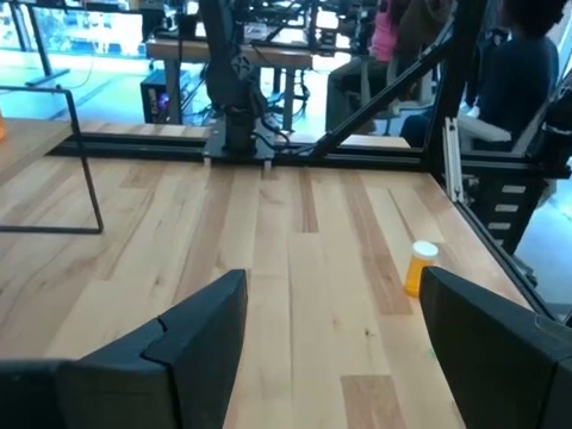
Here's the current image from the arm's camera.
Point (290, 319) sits 39 cm from the camera.
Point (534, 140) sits 76 cm from the camera.
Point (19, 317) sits 38 cm from the camera.
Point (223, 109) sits 66 cm from the camera.
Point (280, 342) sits 37 cm from the camera.
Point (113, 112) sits 325 cm from the camera.
